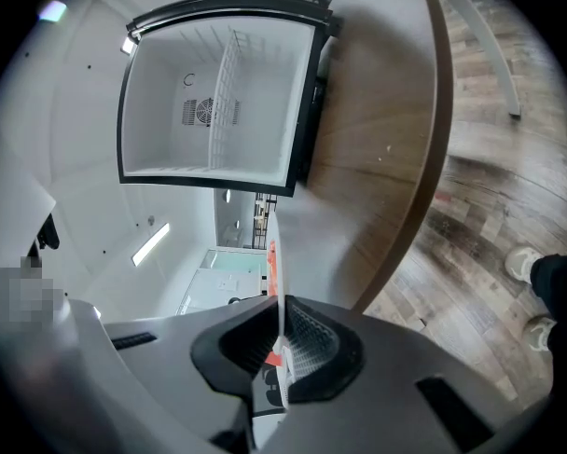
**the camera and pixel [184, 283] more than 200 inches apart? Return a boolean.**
false

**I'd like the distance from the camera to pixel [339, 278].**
5.9 inches

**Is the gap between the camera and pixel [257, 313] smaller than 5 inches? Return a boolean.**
true

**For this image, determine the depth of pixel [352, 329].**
2.3 inches

